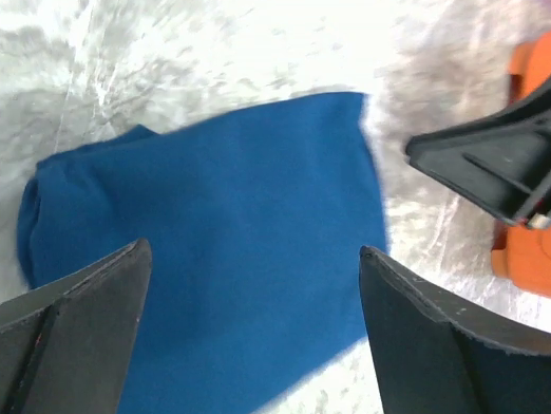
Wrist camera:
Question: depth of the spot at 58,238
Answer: 7.7 inches

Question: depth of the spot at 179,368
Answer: 9.5 inches

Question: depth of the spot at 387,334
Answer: 4.5 inches

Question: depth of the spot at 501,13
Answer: 20.1 inches

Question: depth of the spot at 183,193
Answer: 9.3 inches

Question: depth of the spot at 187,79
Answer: 9.7 inches

